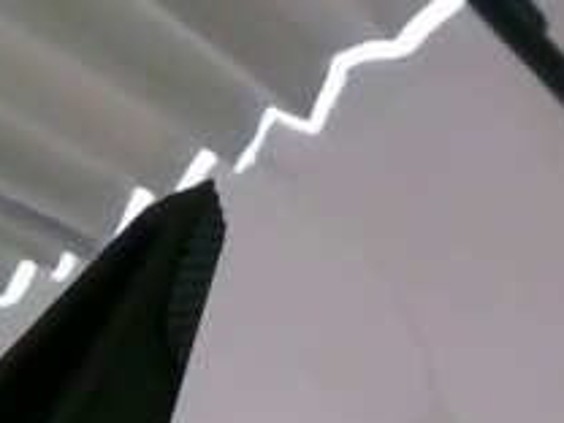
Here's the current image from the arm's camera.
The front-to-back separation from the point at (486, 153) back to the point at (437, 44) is 18 cm.
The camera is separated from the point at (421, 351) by 110 cm.
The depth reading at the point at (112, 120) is 154 cm.
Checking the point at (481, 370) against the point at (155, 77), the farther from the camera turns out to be the point at (155, 77).
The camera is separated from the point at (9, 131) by 157 cm.
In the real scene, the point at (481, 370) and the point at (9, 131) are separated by 92 cm, point to point.
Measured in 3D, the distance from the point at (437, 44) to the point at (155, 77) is 44 cm.
